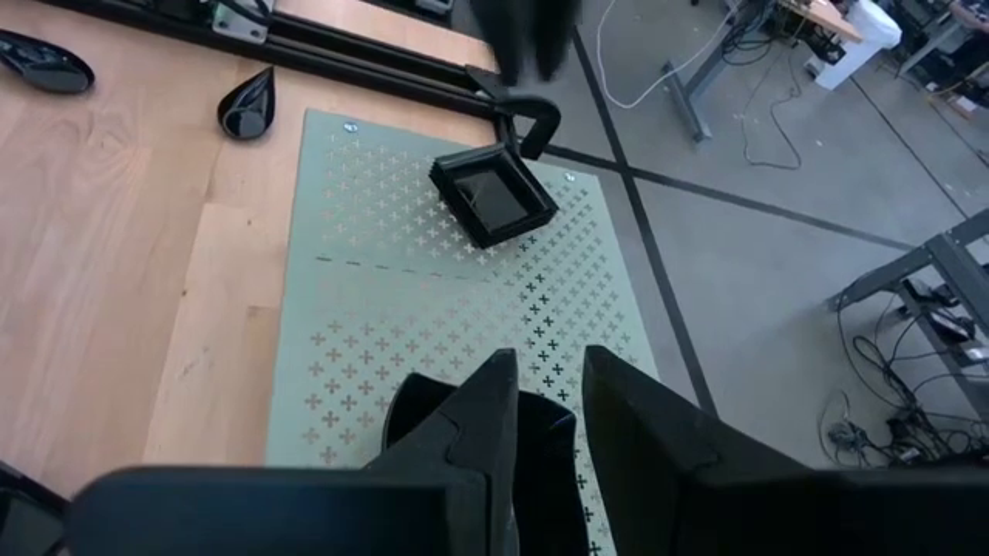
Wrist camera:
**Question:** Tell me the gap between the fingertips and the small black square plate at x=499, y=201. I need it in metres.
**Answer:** Distance is 0.232 metres.

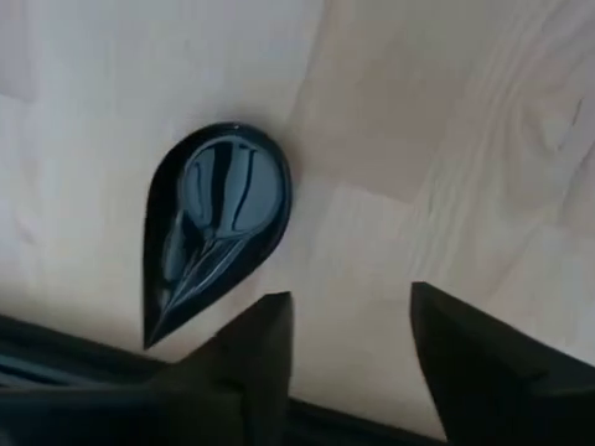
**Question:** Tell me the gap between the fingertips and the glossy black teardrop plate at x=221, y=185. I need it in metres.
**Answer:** Distance is 0.065 metres.

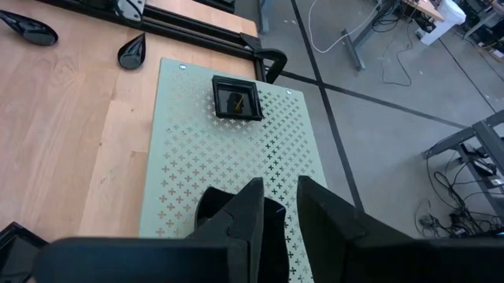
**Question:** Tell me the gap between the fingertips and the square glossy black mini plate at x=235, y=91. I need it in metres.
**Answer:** Distance is 0.260 metres.

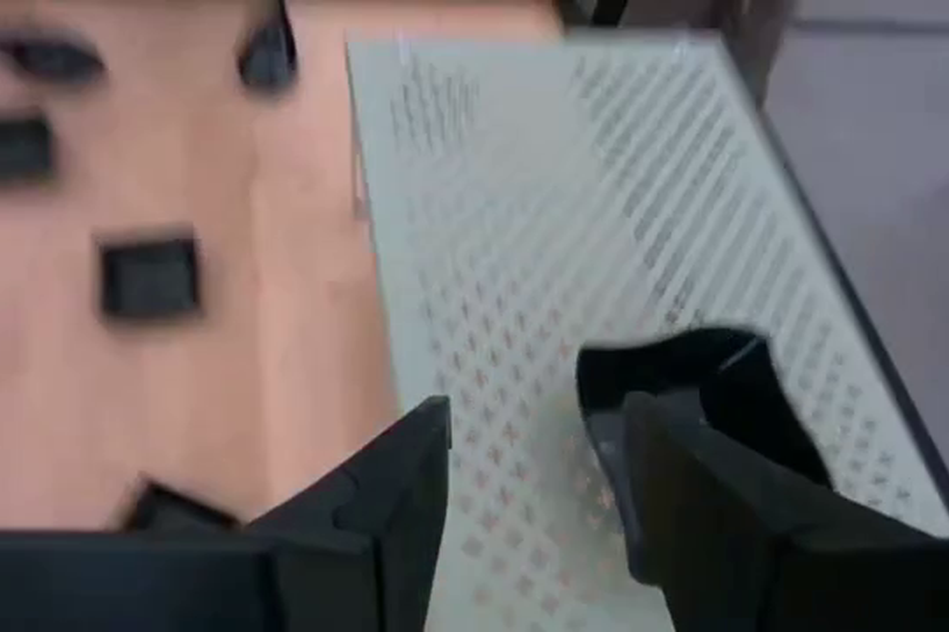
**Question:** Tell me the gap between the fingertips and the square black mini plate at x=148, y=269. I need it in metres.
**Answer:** Distance is 0.358 metres.

